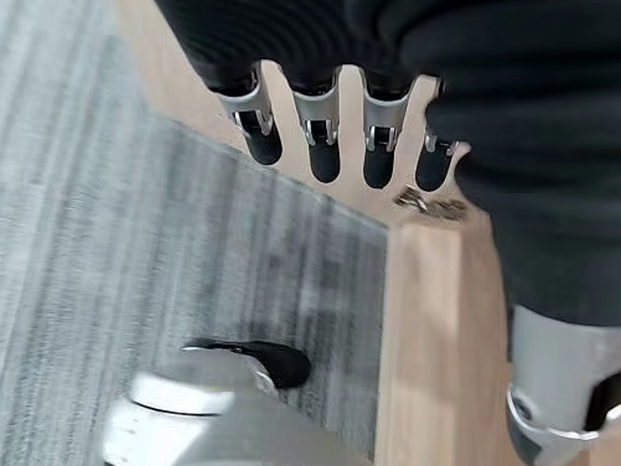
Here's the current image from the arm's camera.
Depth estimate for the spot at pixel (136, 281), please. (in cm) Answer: 58.3 centimeters
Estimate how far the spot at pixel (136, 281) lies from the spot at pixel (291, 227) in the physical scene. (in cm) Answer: 23.9 centimeters
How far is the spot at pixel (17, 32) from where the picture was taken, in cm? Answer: 66.6 centimeters
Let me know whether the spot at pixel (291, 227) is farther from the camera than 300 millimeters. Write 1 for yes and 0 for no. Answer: 1
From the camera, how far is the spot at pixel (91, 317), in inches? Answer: 22.1 inches
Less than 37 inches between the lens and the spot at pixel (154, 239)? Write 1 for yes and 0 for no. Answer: 1
